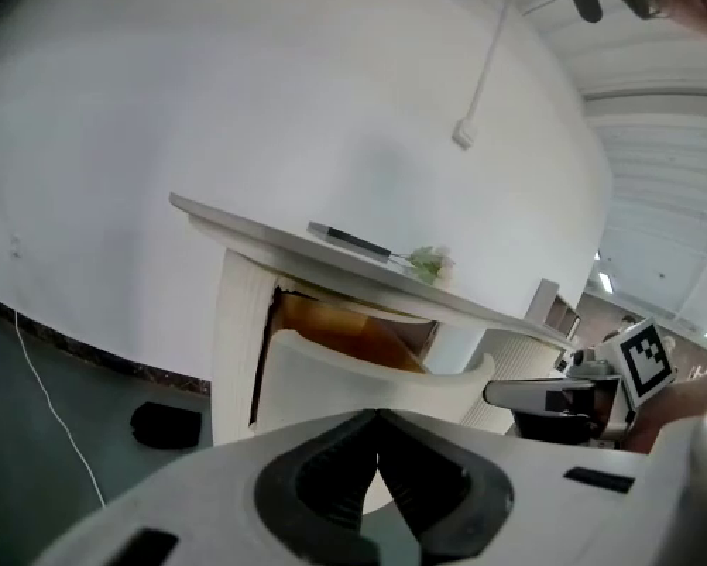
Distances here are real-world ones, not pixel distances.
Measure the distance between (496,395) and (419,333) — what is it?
0.178 meters

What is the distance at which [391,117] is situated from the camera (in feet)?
2.137

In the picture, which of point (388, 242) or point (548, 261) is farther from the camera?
point (548, 261)

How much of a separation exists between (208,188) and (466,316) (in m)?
0.760

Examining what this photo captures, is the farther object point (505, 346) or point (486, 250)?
point (486, 250)

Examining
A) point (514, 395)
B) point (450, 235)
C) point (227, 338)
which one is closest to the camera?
point (514, 395)

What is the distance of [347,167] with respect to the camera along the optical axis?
0.670 meters

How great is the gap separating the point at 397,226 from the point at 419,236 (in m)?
0.105

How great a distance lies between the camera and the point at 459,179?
77.8 centimetres

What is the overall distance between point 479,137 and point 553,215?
30.76 inches

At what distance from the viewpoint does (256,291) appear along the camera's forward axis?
217mm

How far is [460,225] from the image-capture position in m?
0.834

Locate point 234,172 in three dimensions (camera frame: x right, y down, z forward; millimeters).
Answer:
(-365, -342, 591)

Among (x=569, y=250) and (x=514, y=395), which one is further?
(x=569, y=250)

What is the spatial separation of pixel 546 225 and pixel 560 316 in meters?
0.703

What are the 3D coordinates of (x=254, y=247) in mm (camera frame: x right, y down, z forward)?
(-64, -24, 134)

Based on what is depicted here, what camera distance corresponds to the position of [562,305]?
1.129 metres

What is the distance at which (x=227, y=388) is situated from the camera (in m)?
0.250

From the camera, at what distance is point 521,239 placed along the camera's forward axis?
37.72 inches

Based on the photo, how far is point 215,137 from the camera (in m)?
0.543

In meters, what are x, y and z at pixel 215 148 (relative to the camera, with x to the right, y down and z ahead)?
(-0.427, -0.417, 0.554)

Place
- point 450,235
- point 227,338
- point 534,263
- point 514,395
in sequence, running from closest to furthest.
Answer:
point 514,395
point 227,338
point 450,235
point 534,263

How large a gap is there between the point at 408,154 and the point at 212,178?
653mm
